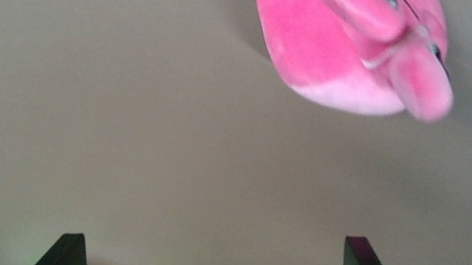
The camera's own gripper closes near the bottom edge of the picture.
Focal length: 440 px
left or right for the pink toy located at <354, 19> That's right.
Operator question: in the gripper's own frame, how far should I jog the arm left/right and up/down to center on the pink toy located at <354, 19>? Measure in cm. Go 7.9 cm right and 10.1 cm up.
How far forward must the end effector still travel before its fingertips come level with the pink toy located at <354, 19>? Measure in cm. Around 11.5 cm forward.
